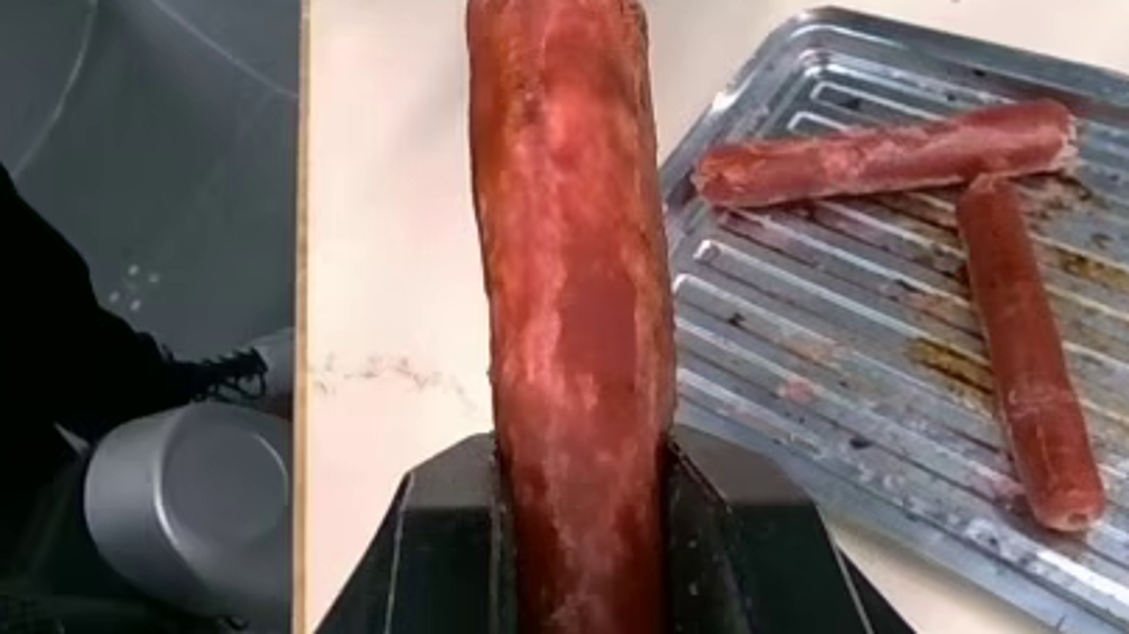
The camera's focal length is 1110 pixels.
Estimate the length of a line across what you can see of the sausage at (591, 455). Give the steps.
True size ≈ 1.3 cm
Edges: (501, 463), (665, 450)
Size in the image = √((665 − 501)² + (463 − 450)²) = 165 px
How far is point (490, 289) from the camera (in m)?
0.091
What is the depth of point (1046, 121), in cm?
26.0
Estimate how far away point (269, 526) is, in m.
0.465
